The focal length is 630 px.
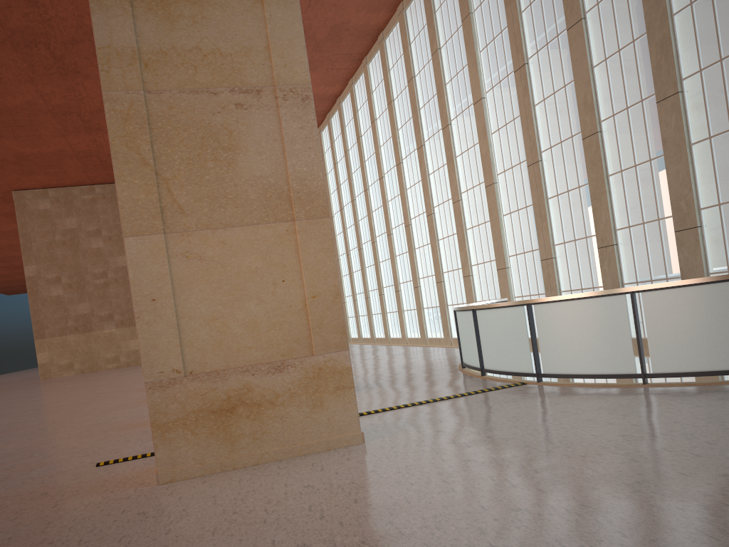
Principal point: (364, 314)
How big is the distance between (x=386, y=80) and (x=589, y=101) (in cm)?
1821

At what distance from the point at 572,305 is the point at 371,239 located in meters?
30.5

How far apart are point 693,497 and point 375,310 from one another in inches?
1519

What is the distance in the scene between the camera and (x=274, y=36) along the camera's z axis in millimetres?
9575

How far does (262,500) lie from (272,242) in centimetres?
390

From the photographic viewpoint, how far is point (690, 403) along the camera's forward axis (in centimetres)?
920

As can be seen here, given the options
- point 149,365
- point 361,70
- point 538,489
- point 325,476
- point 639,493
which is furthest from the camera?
point 361,70

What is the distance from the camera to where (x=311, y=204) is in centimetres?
964

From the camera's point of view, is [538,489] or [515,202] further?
[515,202]

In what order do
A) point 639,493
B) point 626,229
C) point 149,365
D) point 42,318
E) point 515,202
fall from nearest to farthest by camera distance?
point 639,493 < point 149,365 < point 626,229 < point 515,202 < point 42,318

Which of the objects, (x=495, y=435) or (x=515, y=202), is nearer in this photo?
(x=495, y=435)

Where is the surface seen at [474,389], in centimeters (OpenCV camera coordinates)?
(239, 161, 1366)

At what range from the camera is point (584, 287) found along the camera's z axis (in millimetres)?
21286

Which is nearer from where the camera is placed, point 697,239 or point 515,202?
point 697,239

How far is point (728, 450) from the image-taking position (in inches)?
263

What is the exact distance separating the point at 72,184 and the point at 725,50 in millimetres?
55978

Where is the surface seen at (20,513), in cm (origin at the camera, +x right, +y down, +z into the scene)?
(-456, 264, 835)

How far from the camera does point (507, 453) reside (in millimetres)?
7875

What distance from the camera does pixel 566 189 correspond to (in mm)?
21479

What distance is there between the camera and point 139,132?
8977 millimetres

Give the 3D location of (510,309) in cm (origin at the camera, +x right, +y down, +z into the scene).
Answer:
(319, -12, 1373)

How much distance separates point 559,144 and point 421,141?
11.7 metres

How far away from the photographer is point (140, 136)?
8.98 metres
